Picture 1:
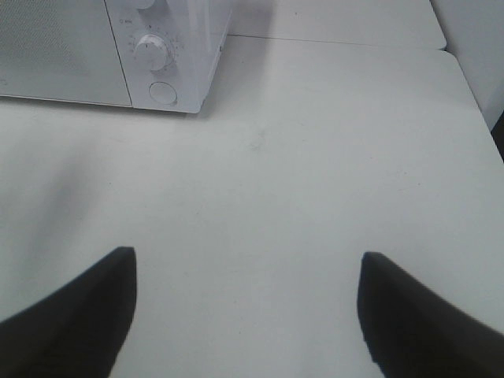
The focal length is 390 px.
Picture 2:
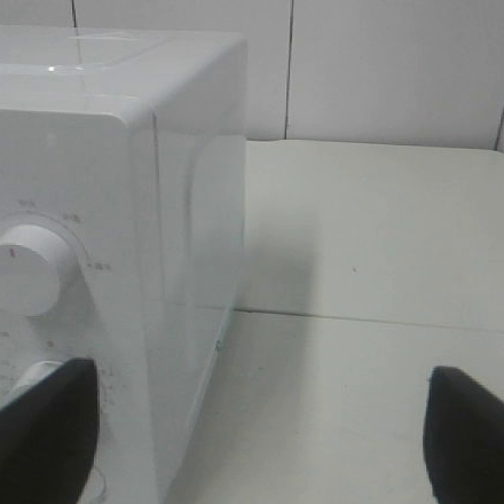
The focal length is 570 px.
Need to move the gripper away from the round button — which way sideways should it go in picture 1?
right
